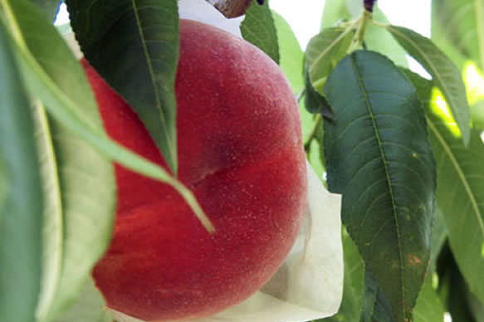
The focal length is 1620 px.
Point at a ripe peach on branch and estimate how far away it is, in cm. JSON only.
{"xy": [217, 174], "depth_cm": 44.3}
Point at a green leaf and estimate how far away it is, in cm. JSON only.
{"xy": [381, 173], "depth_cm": 51.5}
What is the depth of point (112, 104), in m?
0.427
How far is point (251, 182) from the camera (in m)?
0.453
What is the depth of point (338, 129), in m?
0.525
